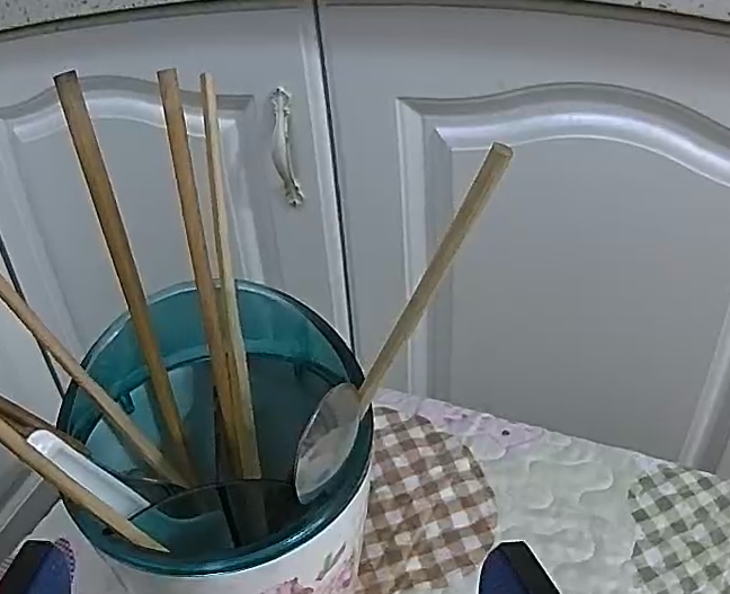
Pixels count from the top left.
> What distance separates the surface at (593, 522) from the camera? No need to be exact.
13 in.
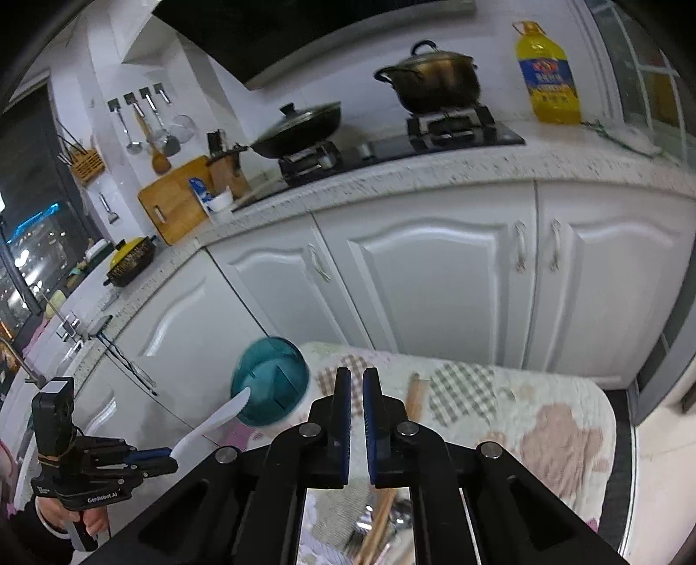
> What distance separates the surface at (161, 472) from the camera? No need to be exact.
7 in.
